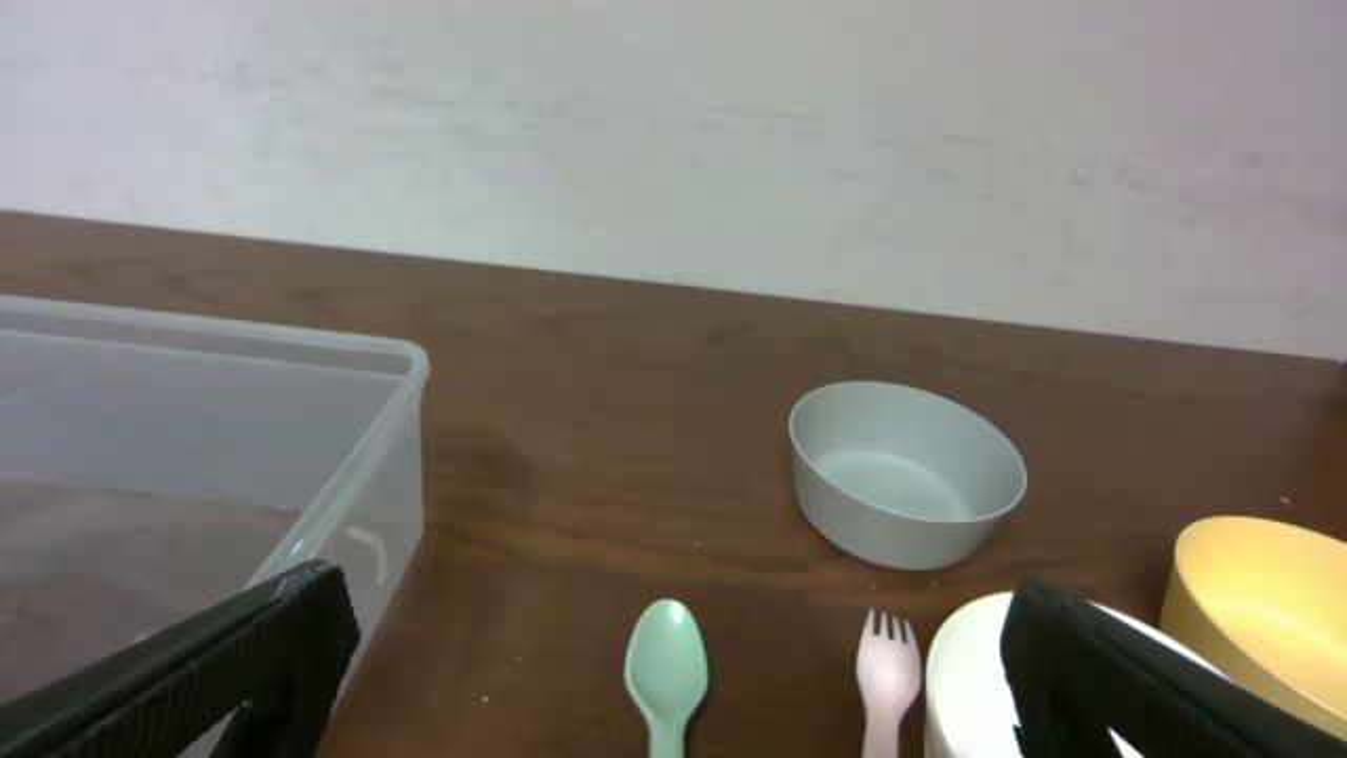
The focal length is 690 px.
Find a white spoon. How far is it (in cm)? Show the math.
Location: (666, 651)
Edges: (626, 679), (708, 679)
Size in the image = 708 - 626 = 82 px
Real size: about 3.2 cm
Distance = focal length * real size / size in the image = 690 * 3.2 / 82 = 26.9 cm
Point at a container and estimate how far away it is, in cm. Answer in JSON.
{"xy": [213, 439], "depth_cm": 31.8}
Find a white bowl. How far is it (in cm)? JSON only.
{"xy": [910, 470], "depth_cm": 40.3}
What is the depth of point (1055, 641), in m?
0.082
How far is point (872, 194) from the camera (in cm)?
54.6
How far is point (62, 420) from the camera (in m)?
0.321
